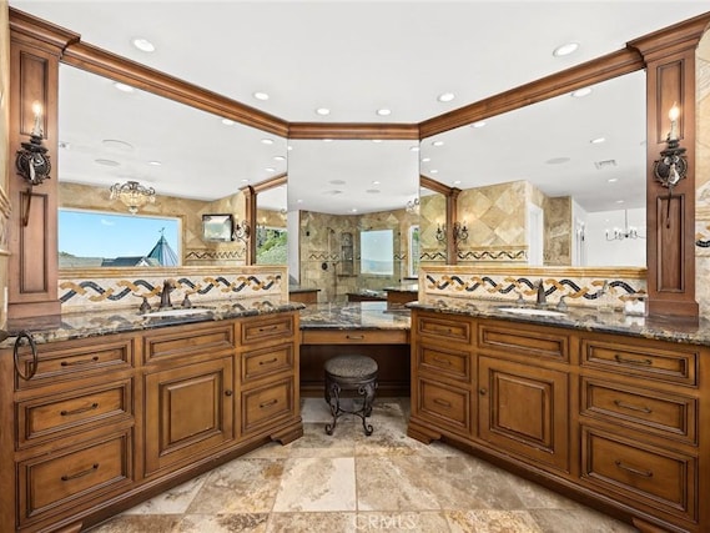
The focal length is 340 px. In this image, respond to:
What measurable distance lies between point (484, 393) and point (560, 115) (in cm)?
198

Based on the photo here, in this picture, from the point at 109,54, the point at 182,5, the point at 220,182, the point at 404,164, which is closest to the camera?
the point at 182,5

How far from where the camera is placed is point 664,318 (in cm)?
186

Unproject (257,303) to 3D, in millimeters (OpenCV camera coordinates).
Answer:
(-708, 272, 2459)

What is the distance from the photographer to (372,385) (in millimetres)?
2556

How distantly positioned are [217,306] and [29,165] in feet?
4.07

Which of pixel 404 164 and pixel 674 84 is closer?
pixel 674 84

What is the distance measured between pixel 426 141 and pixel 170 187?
2.11 m

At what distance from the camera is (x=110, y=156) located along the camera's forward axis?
2.16 metres

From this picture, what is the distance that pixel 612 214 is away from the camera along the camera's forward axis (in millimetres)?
2149

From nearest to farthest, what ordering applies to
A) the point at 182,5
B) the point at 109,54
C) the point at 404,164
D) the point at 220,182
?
the point at 182,5 → the point at 109,54 → the point at 220,182 → the point at 404,164

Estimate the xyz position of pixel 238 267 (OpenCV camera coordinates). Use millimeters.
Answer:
(-947, 11, 2757)

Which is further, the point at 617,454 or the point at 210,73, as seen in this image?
the point at 210,73

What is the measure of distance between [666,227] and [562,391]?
1.10m

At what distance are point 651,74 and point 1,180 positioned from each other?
3.42 meters

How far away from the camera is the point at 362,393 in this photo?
8.68 ft

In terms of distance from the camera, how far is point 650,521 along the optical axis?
1.55m

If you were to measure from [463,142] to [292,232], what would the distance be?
5.76 feet

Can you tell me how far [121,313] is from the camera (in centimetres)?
198

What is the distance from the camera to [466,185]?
2.93 m

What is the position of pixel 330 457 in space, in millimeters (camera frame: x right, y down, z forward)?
(-164, 1240, 2207)

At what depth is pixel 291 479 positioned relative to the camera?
6.48 ft
